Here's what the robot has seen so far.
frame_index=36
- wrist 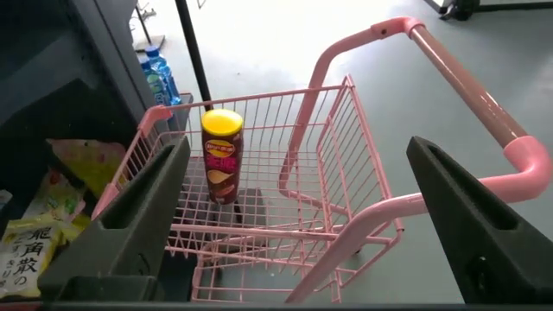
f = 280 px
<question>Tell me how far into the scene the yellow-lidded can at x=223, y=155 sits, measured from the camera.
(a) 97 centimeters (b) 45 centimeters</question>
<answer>(b) 45 centimeters</answer>
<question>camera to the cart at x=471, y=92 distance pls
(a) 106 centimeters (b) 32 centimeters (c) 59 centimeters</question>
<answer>(b) 32 centimeters</answer>
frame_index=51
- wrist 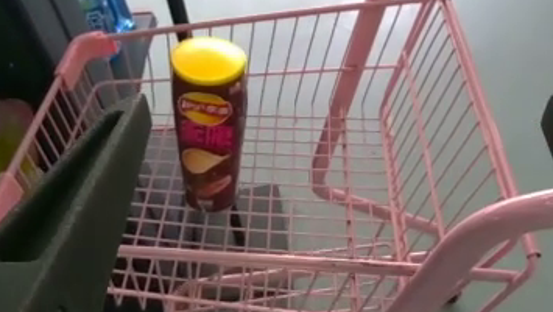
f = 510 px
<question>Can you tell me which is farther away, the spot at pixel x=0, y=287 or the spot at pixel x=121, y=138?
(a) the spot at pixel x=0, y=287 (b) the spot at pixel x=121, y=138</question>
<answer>(b) the spot at pixel x=121, y=138</answer>
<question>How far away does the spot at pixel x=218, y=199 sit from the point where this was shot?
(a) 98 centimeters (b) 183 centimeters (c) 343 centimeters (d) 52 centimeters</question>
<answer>(d) 52 centimeters</answer>
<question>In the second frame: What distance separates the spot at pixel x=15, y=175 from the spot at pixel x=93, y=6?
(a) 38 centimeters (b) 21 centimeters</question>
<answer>(a) 38 centimeters</answer>
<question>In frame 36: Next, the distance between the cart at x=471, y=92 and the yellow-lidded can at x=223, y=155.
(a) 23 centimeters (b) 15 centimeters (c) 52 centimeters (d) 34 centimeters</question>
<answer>(d) 34 centimeters</answer>
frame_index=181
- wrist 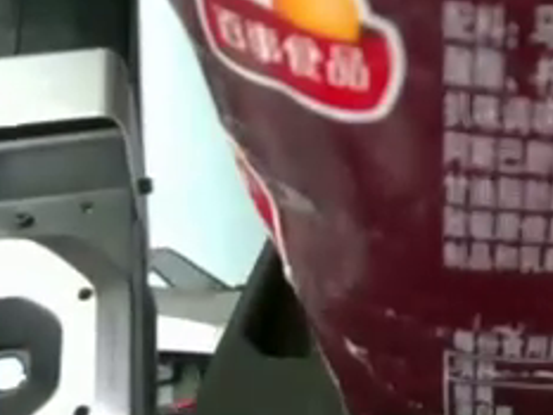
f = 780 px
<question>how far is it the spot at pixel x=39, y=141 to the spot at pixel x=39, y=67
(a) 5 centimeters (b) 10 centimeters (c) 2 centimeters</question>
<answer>(a) 5 centimeters</answer>
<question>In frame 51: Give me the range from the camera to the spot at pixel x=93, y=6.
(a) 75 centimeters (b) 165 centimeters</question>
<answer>(a) 75 centimeters</answer>
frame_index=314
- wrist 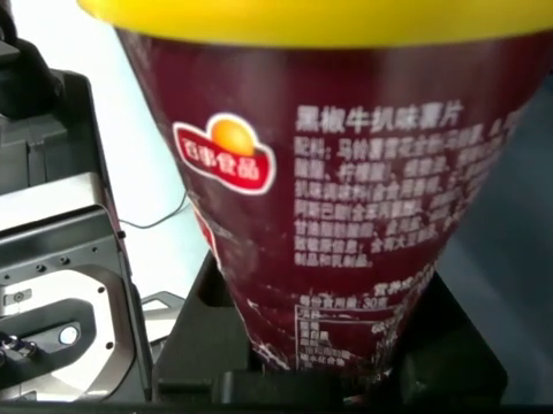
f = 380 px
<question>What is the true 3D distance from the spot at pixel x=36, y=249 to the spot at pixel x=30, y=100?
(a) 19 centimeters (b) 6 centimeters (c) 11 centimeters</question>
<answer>(a) 19 centimeters</answer>
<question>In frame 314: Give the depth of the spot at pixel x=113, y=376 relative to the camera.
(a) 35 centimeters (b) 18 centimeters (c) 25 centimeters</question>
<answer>(a) 35 centimeters</answer>
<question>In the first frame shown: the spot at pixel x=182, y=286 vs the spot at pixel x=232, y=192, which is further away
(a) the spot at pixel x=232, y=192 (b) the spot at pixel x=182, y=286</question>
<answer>(b) the spot at pixel x=182, y=286</answer>
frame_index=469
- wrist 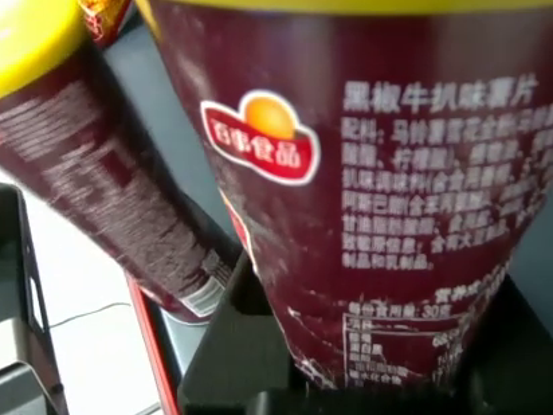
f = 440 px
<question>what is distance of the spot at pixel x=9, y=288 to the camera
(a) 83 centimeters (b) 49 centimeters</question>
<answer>(b) 49 centimeters</answer>
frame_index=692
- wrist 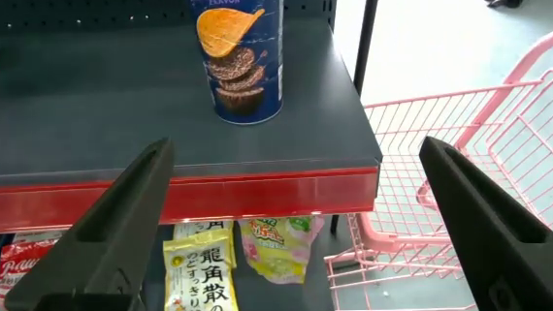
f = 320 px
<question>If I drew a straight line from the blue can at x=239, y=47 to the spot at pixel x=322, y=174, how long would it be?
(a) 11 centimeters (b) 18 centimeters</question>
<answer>(a) 11 centimeters</answer>
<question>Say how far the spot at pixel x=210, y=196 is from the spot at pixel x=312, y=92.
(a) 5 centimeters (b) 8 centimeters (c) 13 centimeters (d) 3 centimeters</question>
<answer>(c) 13 centimeters</answer>
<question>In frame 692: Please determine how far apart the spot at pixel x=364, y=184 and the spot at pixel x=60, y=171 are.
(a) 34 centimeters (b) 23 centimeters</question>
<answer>(b) 23 centimeters</answer>
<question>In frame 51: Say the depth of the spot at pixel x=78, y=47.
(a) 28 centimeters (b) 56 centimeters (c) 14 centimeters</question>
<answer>(b) 56 centimeters</answer>
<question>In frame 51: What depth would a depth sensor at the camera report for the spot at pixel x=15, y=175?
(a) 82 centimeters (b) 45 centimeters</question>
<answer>(b) 45 centimeters</answer>
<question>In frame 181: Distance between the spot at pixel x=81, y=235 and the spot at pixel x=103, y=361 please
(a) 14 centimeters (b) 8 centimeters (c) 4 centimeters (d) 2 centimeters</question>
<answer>(b) 8 centimeters</answer>
